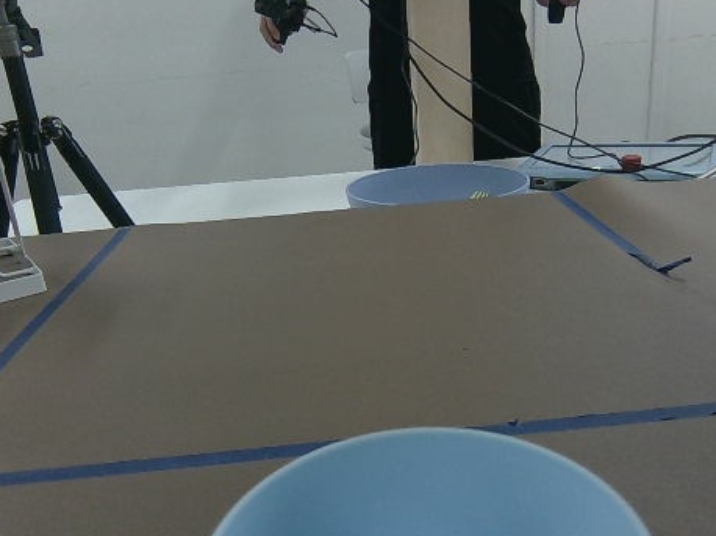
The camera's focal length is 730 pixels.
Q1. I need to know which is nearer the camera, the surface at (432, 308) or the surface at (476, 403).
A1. The surface at (476, 403).

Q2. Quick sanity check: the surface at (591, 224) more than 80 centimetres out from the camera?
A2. No.

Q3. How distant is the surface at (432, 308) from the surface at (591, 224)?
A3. 20.7 centimetres.

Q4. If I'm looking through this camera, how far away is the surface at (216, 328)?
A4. 44.1 centimetres.

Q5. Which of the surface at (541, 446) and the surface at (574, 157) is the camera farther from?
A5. The surface at (574, 157).

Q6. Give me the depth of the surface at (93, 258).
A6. 60.0 centimetres.

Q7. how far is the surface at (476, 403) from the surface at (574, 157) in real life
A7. 93.2 centimetres.

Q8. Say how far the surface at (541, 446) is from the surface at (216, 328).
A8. 22.1 centimetres.

